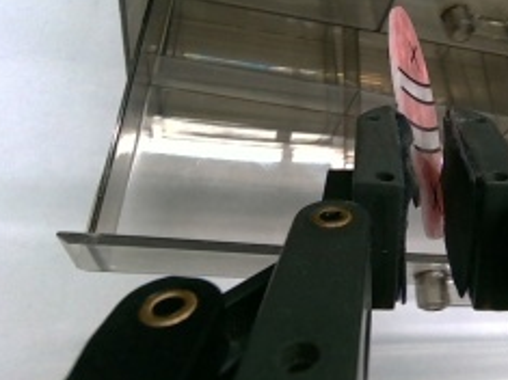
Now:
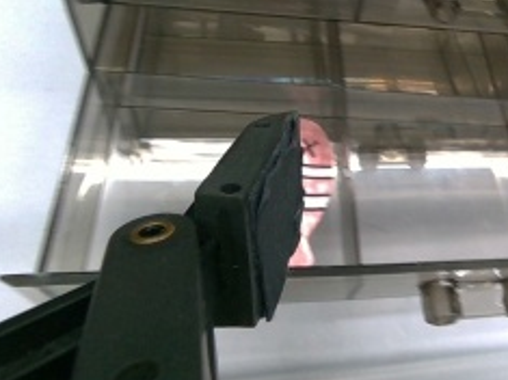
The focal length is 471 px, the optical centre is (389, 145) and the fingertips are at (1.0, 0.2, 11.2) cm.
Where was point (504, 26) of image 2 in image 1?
out of view
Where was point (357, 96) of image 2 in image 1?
[369, 97]
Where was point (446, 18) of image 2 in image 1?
[460, 39]
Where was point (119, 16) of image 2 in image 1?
[159, 2]
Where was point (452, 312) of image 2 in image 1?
[441, 300]
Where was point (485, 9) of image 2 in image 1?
[495, 34]
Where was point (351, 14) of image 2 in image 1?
[374, 24]
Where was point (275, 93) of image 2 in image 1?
[298, 88]
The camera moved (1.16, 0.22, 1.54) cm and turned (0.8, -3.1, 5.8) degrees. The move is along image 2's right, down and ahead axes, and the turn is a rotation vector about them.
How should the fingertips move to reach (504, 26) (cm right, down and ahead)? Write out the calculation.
In image 1: out of view, so can't triangulate
Estimated depth ≈ 16.4 cm
Right of the camera = (x - centre x) * depth / focal length = (504 - 389) * 16.4 / 471 = 4.0 cm
Down from the camera = (y - centre y) * depth / focal length = (26 - 145) * 16.4 / 471 = -4.1 cm
From the fingertips = (right, down, depth) - fingertips = (4.0, -4.1, 16.4) - (1.0, 0.2, 11.2) = (3.0, -4.3, 5.2) cm
Between the fingers? no
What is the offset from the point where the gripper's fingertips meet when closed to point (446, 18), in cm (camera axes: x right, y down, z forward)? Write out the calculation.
In image 1: (460, 39)
Lens distortion: small
With the camera's turn undone = (460, 39) rotated by (-0.8, 3.1, -5.8) degrees = (475, 37)
Parallax in x = 475 - 446 = 29 px
Pixels from centre = 475 - 389 = 86 px
Depth = (focal length * move right - pixels from centre * move ahead) / parallax = (471 * 1.16 - 86 * 1.54) / 29 = (546.36 - 132.44) / 29 = 413.92 / 29 = 14.3 cm
Right of the camera = (x - centre x) * depth / focal length = (446 - 389) * 14.3 / 471 = 1.7 cm
Down from the camera = (y - centre y) * depth / focal length = (18 - 145) * 14.3 / 471 = -3.9 cm
From the fingertips = (right, down, depth) - fingertips = (1.7, -3.9, 14.3) - (1.0, 0.2, 11.2) = (0.7, -4.1, 3.1) cm
Between the fingers? no
